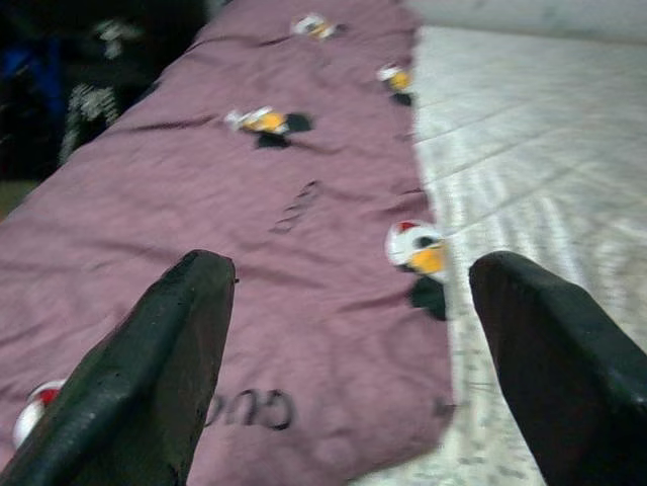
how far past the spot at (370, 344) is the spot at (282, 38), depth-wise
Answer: Estimated 560 millimeters.
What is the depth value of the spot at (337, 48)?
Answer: The spot at (337, 48) sits about 877 millimeters away.
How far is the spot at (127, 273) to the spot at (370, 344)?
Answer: approx 243 millimeters
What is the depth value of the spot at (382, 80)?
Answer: Roughly 761 millimeters.
